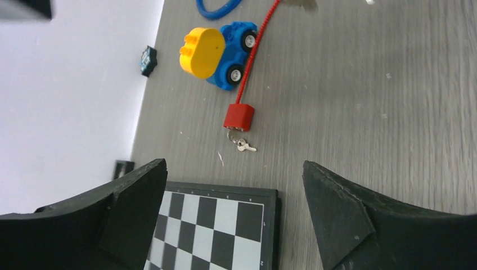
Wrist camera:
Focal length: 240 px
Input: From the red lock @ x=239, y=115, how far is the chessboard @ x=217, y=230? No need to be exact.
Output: Approximately 137 millimeters.
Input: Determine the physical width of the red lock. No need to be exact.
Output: Approximately 33 millimeters.
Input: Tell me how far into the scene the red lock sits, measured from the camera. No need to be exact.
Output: Approximately 299 millimeters.
